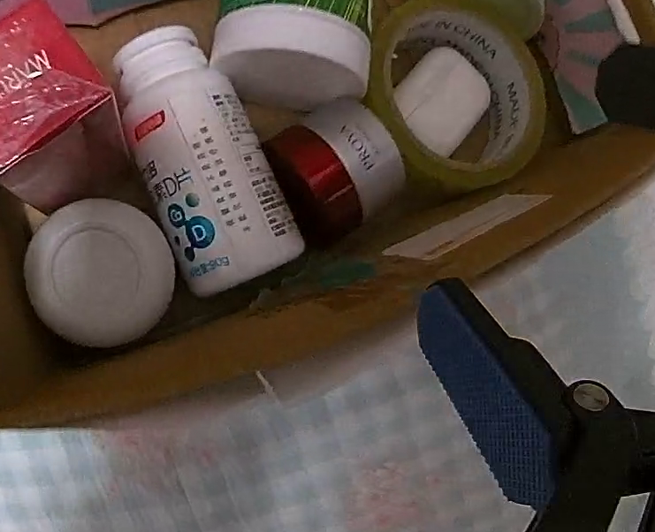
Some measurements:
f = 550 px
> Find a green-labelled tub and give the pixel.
(293,5)
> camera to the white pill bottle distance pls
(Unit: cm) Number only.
20.0
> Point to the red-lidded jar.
(333,164)
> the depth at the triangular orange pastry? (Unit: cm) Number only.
Triangular orange pastry not found
